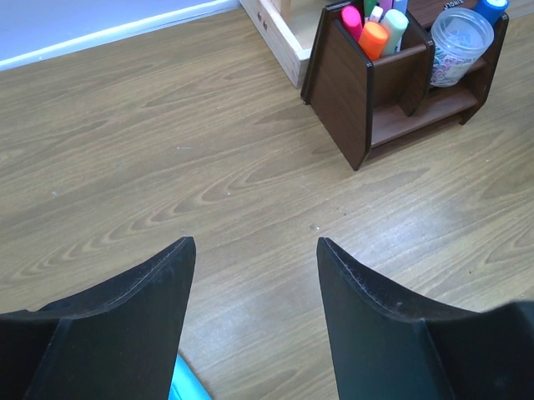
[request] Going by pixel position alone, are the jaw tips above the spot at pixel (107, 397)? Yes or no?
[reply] yes
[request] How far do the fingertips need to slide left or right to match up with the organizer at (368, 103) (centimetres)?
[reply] 10.9 cm to the right
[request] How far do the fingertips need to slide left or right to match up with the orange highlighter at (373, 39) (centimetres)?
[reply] 10.5 cm to the right
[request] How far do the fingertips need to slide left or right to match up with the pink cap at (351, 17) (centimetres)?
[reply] 8.8 cm to the right
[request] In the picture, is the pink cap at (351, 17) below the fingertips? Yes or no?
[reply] no
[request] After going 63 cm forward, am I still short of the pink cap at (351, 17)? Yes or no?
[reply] no
